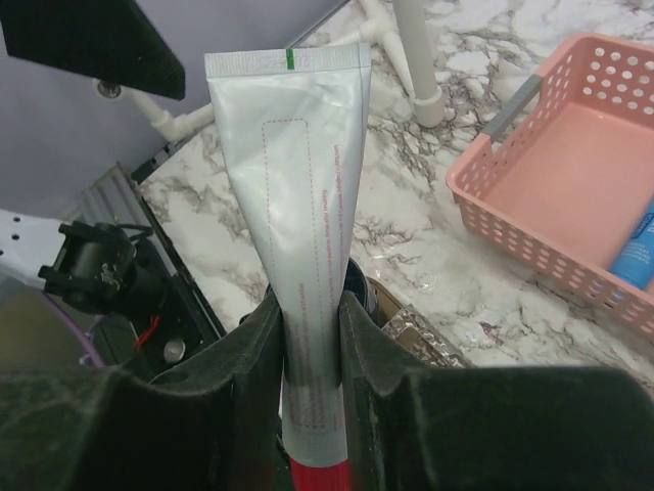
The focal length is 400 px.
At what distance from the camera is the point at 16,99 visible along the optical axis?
54.4cm

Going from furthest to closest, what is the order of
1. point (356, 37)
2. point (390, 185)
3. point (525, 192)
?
point (356, 37)
point (390, 185)
point (525, 192)

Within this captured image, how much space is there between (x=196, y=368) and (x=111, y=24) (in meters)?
0.139

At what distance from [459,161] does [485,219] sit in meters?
0.058

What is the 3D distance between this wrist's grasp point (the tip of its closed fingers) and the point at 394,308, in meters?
0.245

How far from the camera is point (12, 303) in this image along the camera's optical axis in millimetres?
614

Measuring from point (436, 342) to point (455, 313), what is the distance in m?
0.121

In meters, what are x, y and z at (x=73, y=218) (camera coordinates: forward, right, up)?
(0.660, -0.428, 0.050)

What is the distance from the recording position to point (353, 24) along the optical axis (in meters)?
0.629

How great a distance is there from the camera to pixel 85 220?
646 millimetres

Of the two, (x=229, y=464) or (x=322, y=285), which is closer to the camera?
(x=229, y=464)

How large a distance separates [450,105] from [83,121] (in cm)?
54.1

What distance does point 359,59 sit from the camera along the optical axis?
0.115 metres

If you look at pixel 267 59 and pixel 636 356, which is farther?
pixel 636 356

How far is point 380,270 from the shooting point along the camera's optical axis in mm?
434

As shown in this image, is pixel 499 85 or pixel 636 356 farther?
pixel 499 85

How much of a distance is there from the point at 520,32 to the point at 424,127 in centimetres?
18.3

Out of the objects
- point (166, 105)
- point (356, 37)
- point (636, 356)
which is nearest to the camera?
point (636, 356)

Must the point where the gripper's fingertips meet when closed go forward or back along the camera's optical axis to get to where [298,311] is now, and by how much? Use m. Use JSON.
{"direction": "back", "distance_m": 0.025}

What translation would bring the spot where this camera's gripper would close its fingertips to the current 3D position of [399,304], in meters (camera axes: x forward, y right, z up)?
(0.234, 0.072, -0.034)

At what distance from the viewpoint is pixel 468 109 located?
48.6 cm

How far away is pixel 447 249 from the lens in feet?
1.375

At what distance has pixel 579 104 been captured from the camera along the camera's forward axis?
1.420 feet

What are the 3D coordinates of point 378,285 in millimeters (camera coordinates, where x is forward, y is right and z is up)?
(398, 48, -37)

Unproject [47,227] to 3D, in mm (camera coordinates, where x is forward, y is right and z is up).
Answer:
(384, -274, 20)

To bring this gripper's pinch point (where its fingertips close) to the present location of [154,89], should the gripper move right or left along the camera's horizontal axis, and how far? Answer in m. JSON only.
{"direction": "left", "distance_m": 0.064}

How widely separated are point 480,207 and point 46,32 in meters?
0.303
